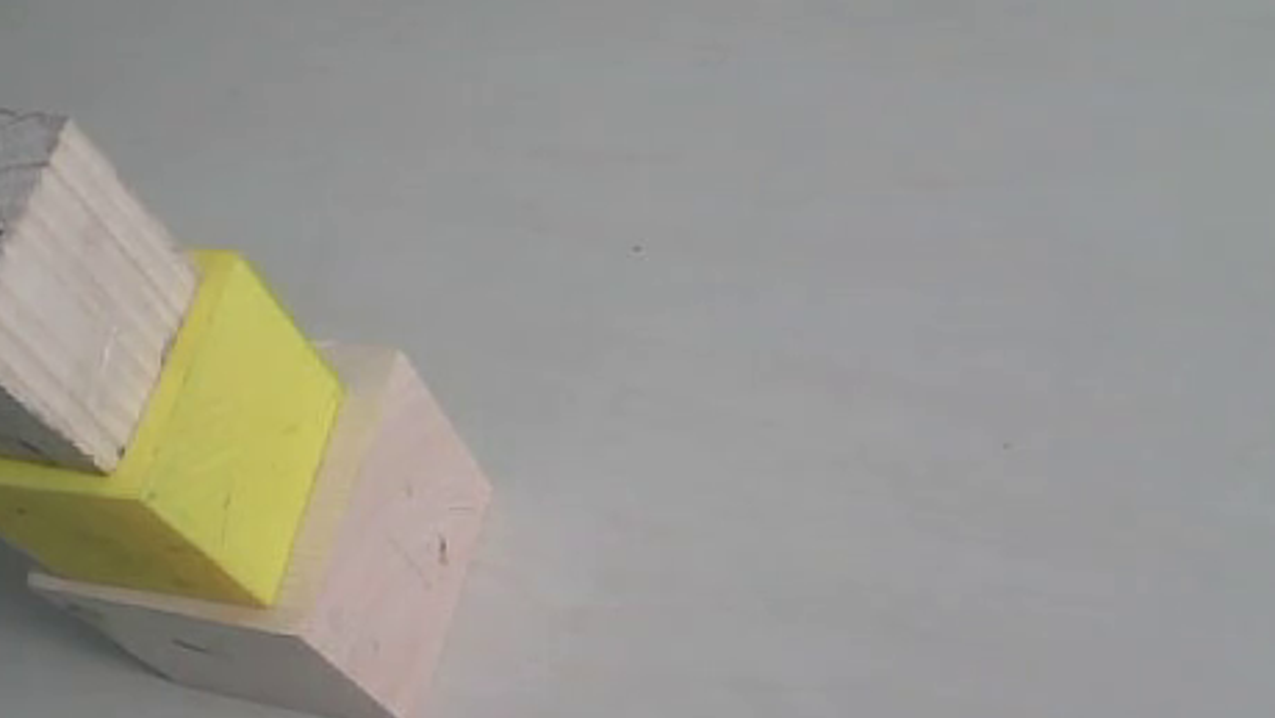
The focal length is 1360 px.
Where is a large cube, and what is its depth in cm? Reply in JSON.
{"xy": [198, 511], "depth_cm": 29.1}
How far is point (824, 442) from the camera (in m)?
0.393
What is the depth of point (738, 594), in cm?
37.9
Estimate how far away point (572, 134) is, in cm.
47.4
